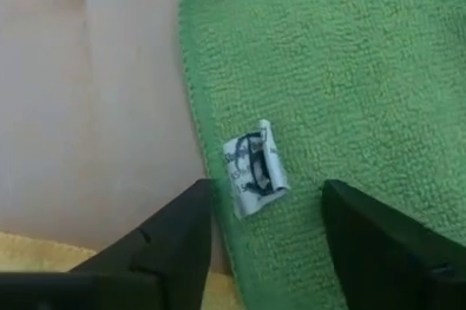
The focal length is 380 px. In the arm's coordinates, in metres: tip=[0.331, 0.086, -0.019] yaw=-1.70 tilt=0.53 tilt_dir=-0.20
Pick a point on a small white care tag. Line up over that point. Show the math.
Small white care tag: pixel (254, 170)
Spot straight below the gripper: (265, 193)
Error right in the image ~ -0.004 m
Error up in the image ~ 0.007 m
Image right, in the arm's axes = (cos(yaw), sin(yaw)) = (cos(-1.70), sin(-1.70)) = (-0.129, -0.992)
Image up, in the arm's axes = (-sin(yaw), cos(yaw)) = (0.992, -0.129)
Move = error right * image right + error up * image up = -0.004 * (-0.129, -0.992) + 0.007 * (0.992, -0.129) = (0.007, 0.003) m
New position = tip + move = (0.331, 0.086) + (0.007, 0.003) = (0.338, 0.089) m
Distance to move = sqrt(0.007**2 + 0.003**2) = 0.008 m
Lined up before the move (within 0.02 m)? 0.008 < 0.02, so yes
